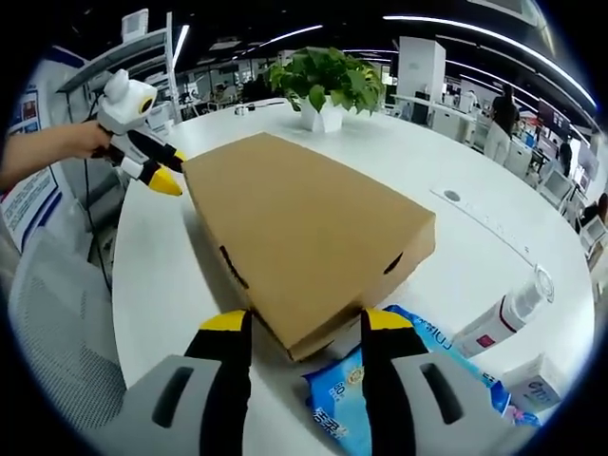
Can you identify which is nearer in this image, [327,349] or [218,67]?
[327,349]

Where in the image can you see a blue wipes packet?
[342, 401]

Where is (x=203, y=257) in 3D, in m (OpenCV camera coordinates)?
(-0.133, 0.044, 0.236)

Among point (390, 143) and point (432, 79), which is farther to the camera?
point (432, 79)

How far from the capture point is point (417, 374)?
0.046 m

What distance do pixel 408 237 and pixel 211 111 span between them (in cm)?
579.3

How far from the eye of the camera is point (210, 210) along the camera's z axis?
158 millimetres

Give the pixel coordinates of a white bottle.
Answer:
(503,309)

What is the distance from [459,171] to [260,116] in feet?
2.903

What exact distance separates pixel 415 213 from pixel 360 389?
136 millimetres

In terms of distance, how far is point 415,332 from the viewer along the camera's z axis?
75 millimetres

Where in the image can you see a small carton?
[542,380]

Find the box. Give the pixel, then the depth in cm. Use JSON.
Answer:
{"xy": [304, 224], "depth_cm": 13.8}

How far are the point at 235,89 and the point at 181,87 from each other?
1.833 metres

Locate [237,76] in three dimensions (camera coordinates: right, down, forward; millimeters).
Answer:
(-2141, -4723, 4836)

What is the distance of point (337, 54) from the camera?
0.400 meters

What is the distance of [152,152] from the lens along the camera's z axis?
226 mm

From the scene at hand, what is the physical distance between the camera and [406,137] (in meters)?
0.596

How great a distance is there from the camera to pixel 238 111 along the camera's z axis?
3.146 ft

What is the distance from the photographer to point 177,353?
0.140m

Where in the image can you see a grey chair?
[57, 332]

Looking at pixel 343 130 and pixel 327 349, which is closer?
pixel 327 349
